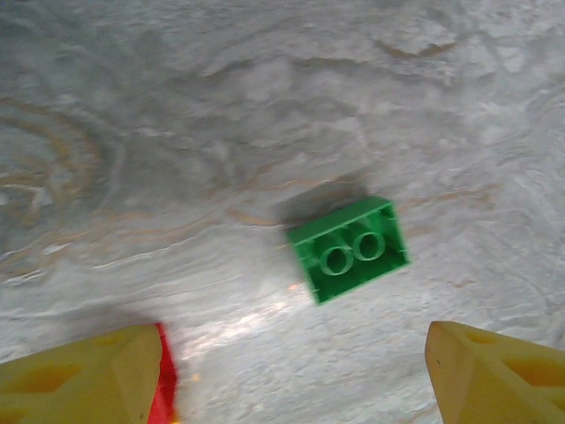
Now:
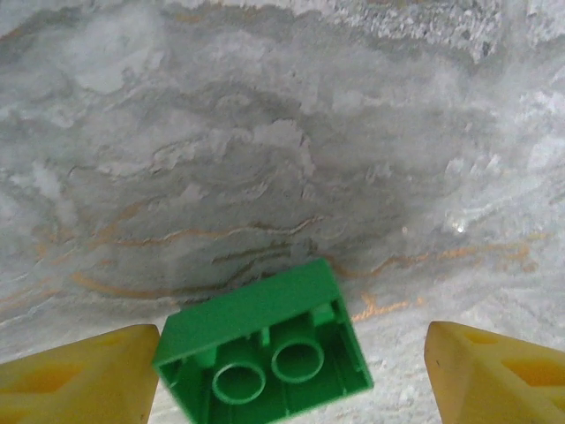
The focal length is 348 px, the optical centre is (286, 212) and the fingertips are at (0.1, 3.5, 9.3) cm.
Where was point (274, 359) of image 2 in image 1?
[357, 244]
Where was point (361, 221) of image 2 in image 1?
[392, 175]
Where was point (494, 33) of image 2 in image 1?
[456, 72]
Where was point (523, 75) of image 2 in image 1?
[473, 93]
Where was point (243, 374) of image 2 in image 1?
[337, 256]
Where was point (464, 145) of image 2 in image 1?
[446, 131]
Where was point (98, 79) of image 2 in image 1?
[257, 94]
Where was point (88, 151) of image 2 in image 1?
[246, 133]
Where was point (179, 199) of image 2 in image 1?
[293, 161]
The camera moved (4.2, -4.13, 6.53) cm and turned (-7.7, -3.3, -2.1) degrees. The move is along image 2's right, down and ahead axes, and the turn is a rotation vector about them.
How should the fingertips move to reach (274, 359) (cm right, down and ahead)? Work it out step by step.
In image 1: (357, 244)
Lens distortion: small
Without the rotation = (357, 244) rotated by (7.7, 3.3, 2.1) degrees = (377, 200)
Parallax in y = 200 - 359 = -159 px
Pixels from centre = 200 - 212 = -12 px
Depth = (focal length * move down - pixels from centre * move ahead) / parallax = (348 * (-4.13) - (-12) * 6.53) / (-159) = (-1437.24 - (-78.36)) / (-159) = -1358.88 / (-159) = 8.5 cm
Right of the camera = (x - centre x) * depth / focal length = (274 - 286) * 8.5 / 348 = -0.3 cm
Down from the camera = (y - centre y) * depth / focal length = (359 - 212) * 8.5 / 348 = 3.6 cm
From the fingertips = (right, down, depth) - fingertips = (-0.3, 3.6, 8.5) - (0.1, 3.5, 9.3) = (-0.4, 0.1, -0.8) cm
Between the fingers? yes
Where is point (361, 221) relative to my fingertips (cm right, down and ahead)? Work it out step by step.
In image 1: (392, 175)
Lens distortion: small
Without the rotation = (392, 175) rotated by (7.7, 3.3, 2.1) degrees = (419, 130)
Parallax in y = 130 - 221 = -91 px
Pixels from centre = 130 - 212 = -82 px
Depth = (focal length * move down - pixels from centre * move ahead) / parallax = (348 * (-4.13) - (-82) * 6.53) / (-91) = (-1437.24 - (-535.46)) / (-91) = -901.78 / (-91) = 9.9 cm
Right of the camera = (x - centre x) * depth / focal length = (361 - 286) * 9.9 / 348 = 2.1 cm
Down from the camera = (y - centre y) * depth / focal length = (221 - 212) * 9.9 / 348 = 0.3 cm
From the fingertips = (right, down, depth) - fingertips = (2.1, 0.3, 9.9) - (0.1, 3.5, 9.3) = (2.0, -3.2, 0.6) cm
Between the fingers? no
